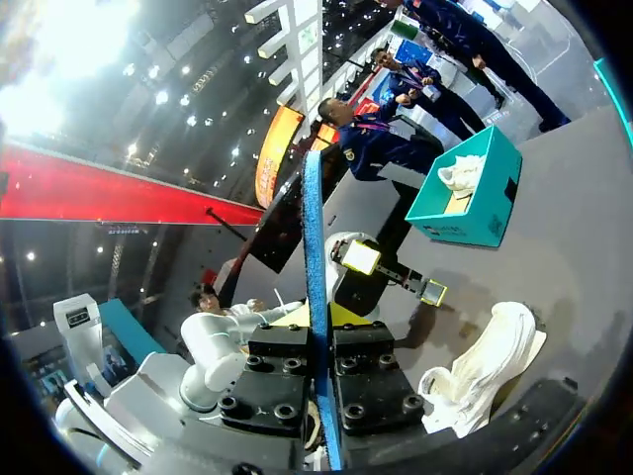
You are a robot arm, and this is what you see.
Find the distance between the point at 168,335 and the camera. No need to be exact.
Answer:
5.2 meters
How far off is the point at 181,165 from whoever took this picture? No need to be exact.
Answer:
4.7 meters
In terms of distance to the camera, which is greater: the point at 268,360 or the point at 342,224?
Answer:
The point at 342,224
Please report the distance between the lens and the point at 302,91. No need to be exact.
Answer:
6.2 meters
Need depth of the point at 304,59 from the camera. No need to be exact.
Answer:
5.5 meters
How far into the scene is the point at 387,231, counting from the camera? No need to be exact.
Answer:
2.7 meters
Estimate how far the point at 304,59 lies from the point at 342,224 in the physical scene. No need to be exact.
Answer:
6.4 meters
